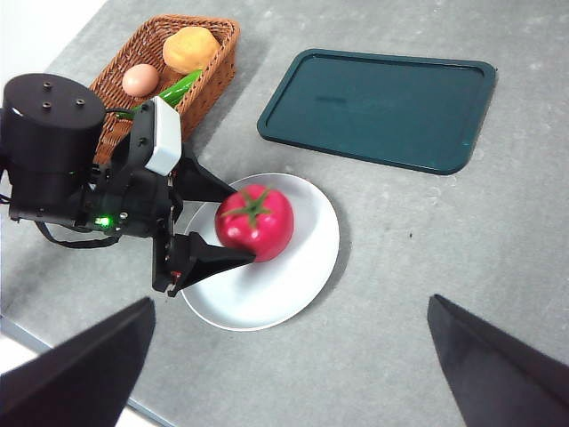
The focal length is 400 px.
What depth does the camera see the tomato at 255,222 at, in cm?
39.0 cm
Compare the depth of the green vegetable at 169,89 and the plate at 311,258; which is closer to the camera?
The plate
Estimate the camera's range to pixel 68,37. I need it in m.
0.823 m
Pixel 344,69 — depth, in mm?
549 mm
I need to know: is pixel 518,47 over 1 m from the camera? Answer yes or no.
No
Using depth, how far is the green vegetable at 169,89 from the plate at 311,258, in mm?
332 mm
